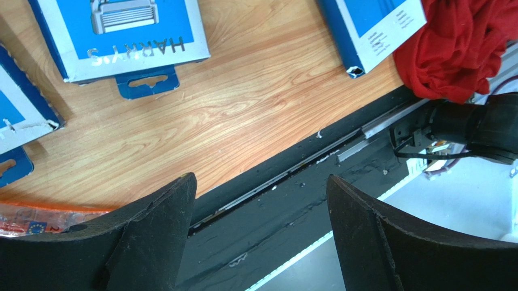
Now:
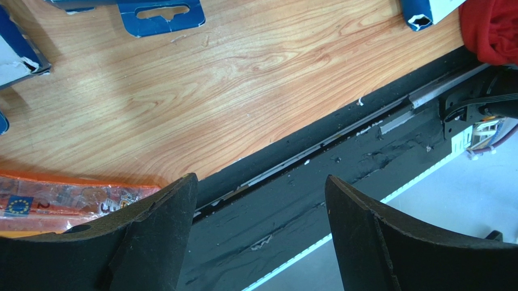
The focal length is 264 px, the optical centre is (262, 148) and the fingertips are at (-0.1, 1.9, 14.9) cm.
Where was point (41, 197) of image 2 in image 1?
[52, 222]
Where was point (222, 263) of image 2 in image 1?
[204, 279]
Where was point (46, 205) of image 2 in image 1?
[56, 228]
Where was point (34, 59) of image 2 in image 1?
[55, 120]
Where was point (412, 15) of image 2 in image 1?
[349, 66]
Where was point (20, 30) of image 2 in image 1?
[46, 101]
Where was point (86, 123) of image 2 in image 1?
[90, 163]
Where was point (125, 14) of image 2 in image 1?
[120, 84]
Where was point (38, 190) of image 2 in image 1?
[50, 217]
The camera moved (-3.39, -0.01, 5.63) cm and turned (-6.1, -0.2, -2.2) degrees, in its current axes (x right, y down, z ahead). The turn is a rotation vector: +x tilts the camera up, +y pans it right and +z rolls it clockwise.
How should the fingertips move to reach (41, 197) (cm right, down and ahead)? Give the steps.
Match in image 1: (52, 222)
Lens distortion: small, but the parallax is too slight for a reliable depth
Estimated depth ≈ 17.7 cm
Right of the camera ≈ -15.1 cm
Down from the camera ≈ 3.4 cm
From the fingertips = (right, down, depth) - fingertips = (-15.1, 3.4, 17.7) - (-0.1, 1.9, 14.9) = (-15.0, 1.5, 2.8) cm
Between the fingers? no
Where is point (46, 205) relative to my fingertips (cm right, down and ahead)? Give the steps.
Match in image 1: (56, 228)
Lens distortion: small, but the parallax is too slight for a reliable depth
Estimated depth ≈ 17.7 cm
Right of the camera ≈ -14.7 cm
Down from the camera ≈ 3.9 cm
From the fingertips = (right, down, depth) - fingertips = (-14.7, 3.9, 17.7) - (-0.1, 1.9, 14.9) = (-14.6, 2.0, 2.8) cm
Between the fingers? no
